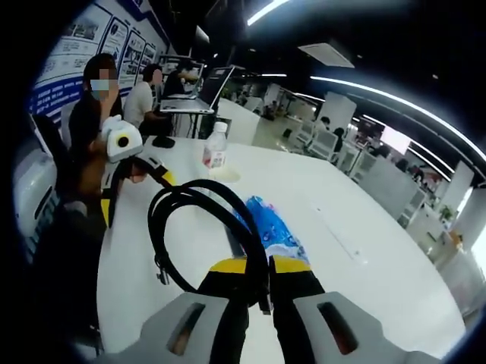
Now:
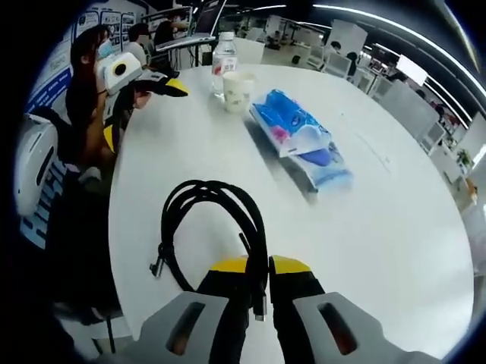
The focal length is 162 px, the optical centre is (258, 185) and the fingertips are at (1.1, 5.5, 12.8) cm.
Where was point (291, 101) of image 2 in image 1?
[268, 209]
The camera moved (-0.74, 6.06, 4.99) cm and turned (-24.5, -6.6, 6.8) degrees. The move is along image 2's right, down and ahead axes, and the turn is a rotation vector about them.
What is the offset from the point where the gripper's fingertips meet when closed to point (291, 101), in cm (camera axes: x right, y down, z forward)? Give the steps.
Match in image 1: (268, 209)
Lens distortion: too large to triangulate
Estimated depth ≈ 24.0 cm
Right of the camera ≈ 5.6 cm
Down from the camera ≈ -14.1 cm
From the fingertips = (right, down, depth) - fingertips = (5.6, -14.1, 24.0) - (1.1, 5.5, 12.8) = (4.5, -19.6, 11.2) cm
Between the fingers? no
